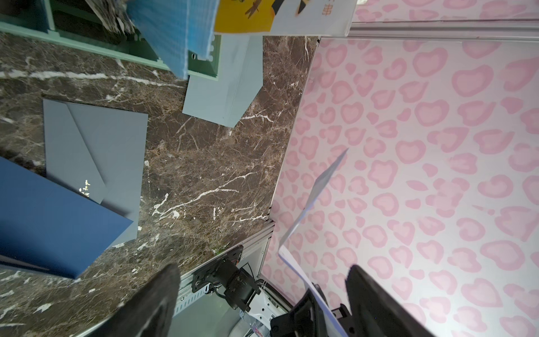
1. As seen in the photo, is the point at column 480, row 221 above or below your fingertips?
Above.
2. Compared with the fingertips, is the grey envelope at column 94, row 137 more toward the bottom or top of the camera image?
Top.
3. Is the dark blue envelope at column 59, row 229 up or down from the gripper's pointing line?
Down.
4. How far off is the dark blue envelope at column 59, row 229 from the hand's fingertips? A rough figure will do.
32cm.
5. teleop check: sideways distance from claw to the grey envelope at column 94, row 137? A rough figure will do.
Left by 23cm.
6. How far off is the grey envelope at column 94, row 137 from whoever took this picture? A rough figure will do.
26cm.
